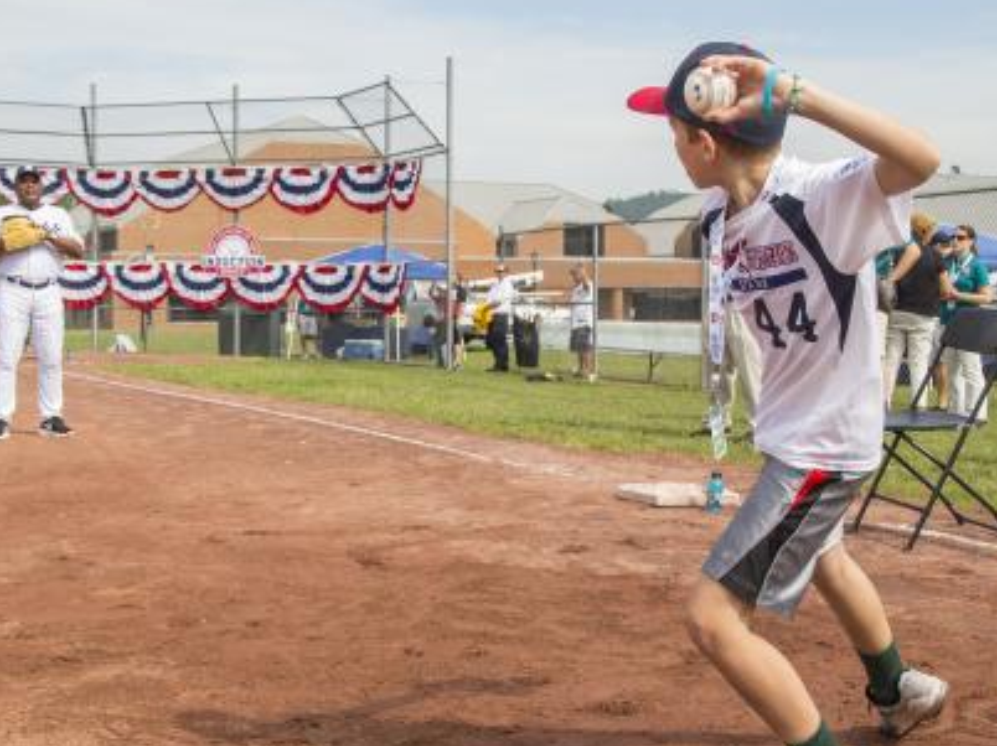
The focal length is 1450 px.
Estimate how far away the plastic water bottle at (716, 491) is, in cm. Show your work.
Opposite edges: (717, 469), (714, 513)
Physical size: about 25.8 cm
Apparent size = sqrt((717 - 714)^2 + (513 - 469)^2) = 44 px
Distance = focal length * physical size / apparent size = 1450 * 25.8 / 44 = 850.2 cm
